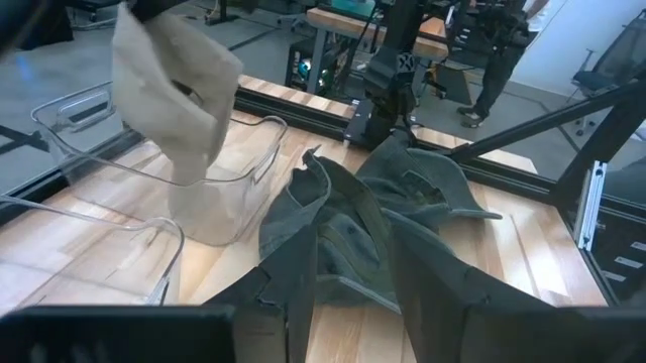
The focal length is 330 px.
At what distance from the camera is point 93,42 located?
9.901ft

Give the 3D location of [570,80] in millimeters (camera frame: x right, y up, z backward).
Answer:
(2857, 1221, -3761)

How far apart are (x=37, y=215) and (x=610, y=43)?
488.4cm

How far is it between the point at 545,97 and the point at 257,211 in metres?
4.580

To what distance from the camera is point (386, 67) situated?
1.786ft

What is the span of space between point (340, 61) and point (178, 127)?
2.752 m

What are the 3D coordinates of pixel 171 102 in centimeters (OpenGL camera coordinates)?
(-13.7, 7.4, -29.0)

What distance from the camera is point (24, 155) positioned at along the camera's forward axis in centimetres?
167.1

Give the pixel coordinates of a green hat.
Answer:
[352,211]

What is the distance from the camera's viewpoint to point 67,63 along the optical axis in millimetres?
2592

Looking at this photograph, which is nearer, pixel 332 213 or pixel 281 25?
pixel 332 213

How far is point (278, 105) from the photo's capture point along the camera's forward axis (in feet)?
2.310

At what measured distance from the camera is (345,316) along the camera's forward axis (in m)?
0.350

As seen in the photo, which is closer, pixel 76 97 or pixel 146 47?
pixel 146 47

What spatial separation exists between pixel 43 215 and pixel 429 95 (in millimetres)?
3712

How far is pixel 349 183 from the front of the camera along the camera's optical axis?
0.465 m

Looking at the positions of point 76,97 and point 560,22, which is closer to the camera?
point 76,97

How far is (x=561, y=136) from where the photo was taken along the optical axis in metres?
3.426
